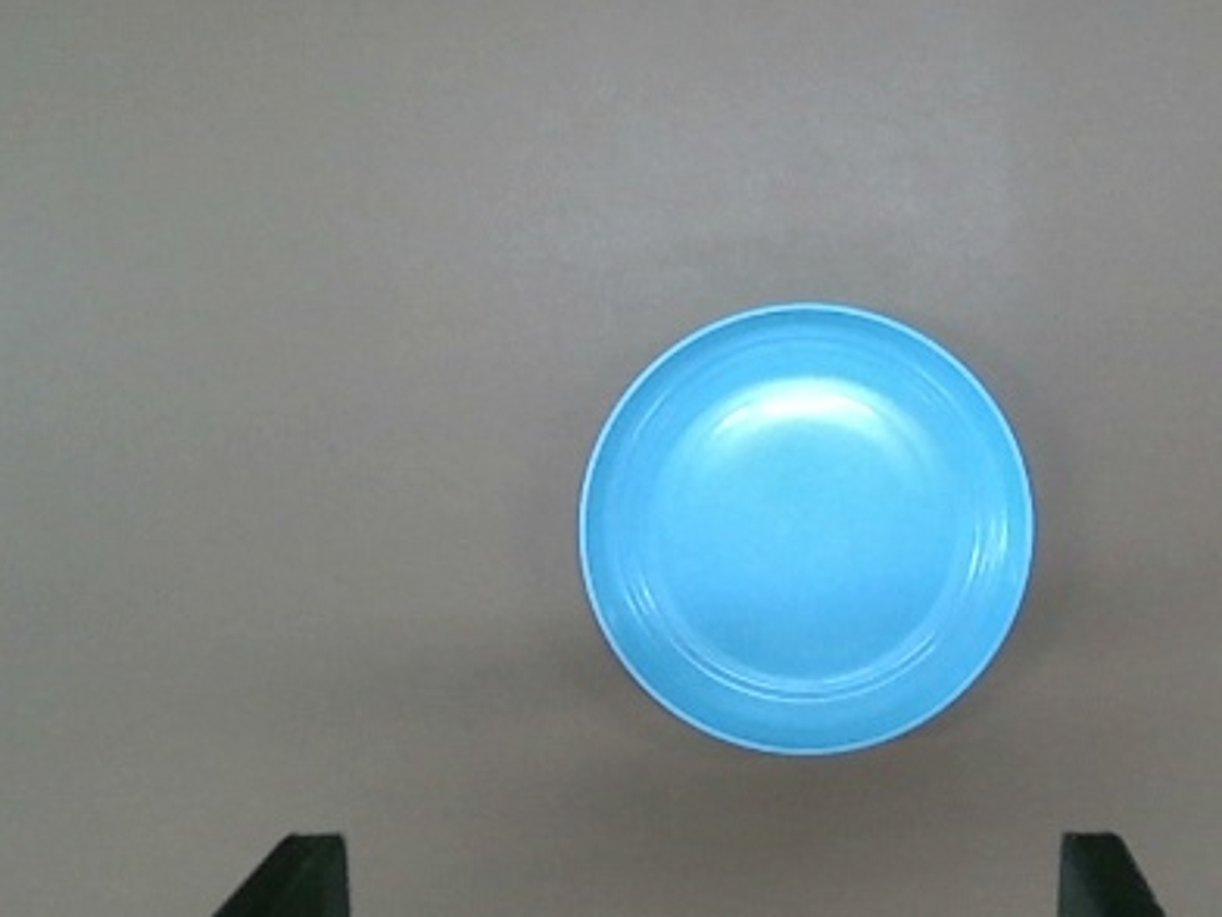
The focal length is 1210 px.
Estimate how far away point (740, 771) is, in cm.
55.3
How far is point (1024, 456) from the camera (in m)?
0.552
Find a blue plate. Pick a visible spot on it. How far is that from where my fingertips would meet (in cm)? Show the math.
Where the fingertips would meet: pixel (707, 860), depth ≈ 16.4 cm
Blue plate: pixel (805, 506), depth ≈ 54.2 cm
Ahead = object depth − fingertip depth = 54.2 − 16.4 = 37.8 cm
Right of the fingertips ≈ 2.1 cm
Down from the fingertips ≈ -1.6 cm
Total distance = √(ahead² + right² + down²) = √(37.8² + 2.1² + (-1.6)²) = 37.9 cm
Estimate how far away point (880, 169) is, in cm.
54.9
